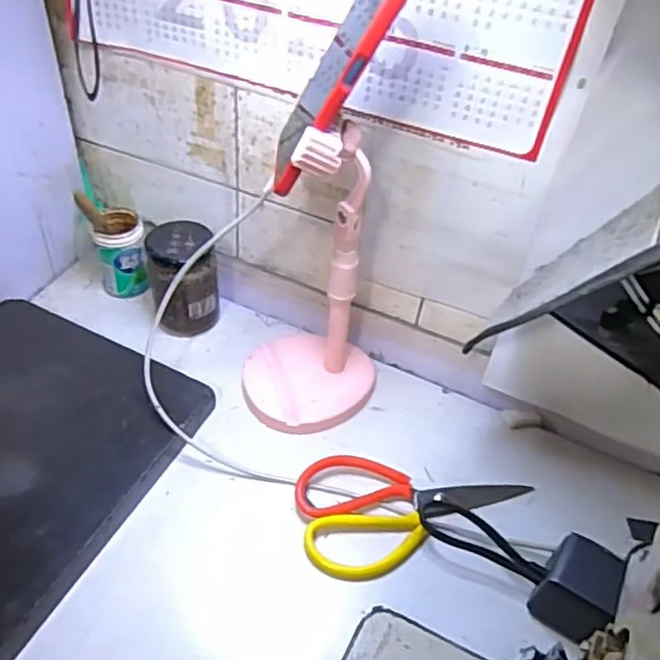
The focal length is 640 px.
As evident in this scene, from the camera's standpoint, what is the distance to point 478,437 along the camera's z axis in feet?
1.952

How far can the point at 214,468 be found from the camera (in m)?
0.551

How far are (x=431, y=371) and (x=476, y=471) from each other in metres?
0.124

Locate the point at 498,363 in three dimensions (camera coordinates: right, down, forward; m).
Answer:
(0.156, 0.034, 0.613)

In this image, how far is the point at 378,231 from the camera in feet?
1.970

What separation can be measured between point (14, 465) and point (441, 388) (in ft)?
1.318

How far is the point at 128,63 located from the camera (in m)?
0.613

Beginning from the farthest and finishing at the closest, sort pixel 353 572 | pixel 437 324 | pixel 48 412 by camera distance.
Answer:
1. pixel 437 324
2. pixel 48 412
3. pixel 353 572

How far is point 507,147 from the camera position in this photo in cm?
50.4

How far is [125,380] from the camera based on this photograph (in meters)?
0.573

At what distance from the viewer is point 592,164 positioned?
1.556 feet

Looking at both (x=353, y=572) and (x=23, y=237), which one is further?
(x=23, y=237)

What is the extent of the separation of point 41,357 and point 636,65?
0.521 meters

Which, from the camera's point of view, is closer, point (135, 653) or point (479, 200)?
point (135, 653)

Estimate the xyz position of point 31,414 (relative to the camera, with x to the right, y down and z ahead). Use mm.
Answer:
(-265, 76, 546)

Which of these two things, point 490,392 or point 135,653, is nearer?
point 135,653

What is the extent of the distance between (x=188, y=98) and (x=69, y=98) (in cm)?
14.7

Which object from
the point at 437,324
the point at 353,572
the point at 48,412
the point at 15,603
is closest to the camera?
the point at 15,603

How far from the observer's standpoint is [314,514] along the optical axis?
52.4cm

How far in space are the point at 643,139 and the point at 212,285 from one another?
0.383 metres

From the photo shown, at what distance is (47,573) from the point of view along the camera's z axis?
0.442 metres

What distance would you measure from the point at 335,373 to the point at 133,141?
1.035ft

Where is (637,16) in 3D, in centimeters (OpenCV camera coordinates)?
(17.6, -17.8, 41.2)
